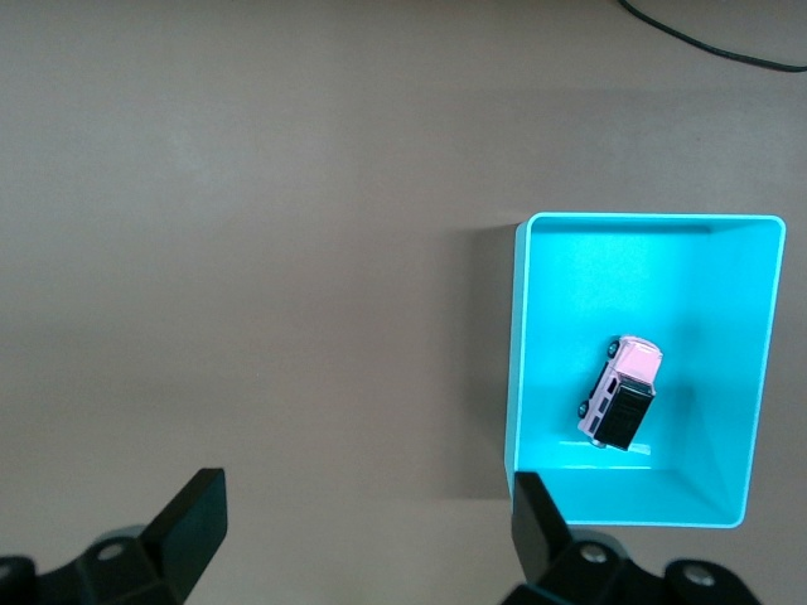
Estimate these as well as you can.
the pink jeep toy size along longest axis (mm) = 124
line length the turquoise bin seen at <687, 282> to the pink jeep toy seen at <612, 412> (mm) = 171
